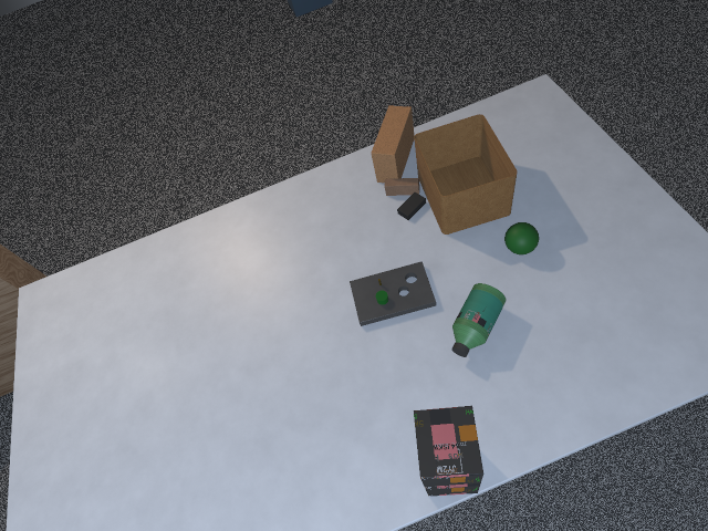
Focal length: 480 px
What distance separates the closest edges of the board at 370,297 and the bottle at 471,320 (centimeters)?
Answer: 6 cm
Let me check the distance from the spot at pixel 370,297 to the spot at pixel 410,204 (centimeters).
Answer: 25 cm
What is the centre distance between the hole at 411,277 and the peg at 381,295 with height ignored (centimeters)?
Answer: 8 cm
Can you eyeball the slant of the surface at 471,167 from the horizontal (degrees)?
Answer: 0 deg
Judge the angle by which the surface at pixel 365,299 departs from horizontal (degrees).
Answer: 0 deg
